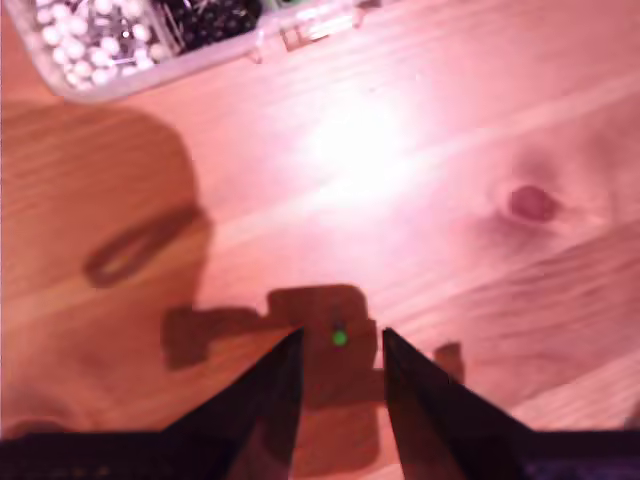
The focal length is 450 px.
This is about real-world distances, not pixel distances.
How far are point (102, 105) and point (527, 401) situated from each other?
15.7 cm

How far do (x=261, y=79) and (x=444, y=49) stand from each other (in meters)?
0.052

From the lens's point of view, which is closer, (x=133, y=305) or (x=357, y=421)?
(x=133, y=305)

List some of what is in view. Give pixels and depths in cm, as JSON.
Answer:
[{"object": "green pin", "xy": [339, 339], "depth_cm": 13.5}]

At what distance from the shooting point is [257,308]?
130 mm

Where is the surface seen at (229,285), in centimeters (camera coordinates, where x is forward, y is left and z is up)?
(12.7, 2.7, -1.1)

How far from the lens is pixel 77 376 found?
0.124m

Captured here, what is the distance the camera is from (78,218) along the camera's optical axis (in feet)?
0.381

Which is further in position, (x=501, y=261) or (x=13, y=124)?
(x=501, y=261)

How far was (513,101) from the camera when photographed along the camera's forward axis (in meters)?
0.133

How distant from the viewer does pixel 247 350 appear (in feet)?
0.432

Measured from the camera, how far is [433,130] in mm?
130

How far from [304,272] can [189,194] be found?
0.038 metres

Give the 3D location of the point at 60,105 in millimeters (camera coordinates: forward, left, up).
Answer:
(111, 65, 34)

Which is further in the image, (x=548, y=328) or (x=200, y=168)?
(x=548, y=328)

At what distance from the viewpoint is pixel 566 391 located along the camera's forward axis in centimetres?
15.7

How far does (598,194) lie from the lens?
145 mm
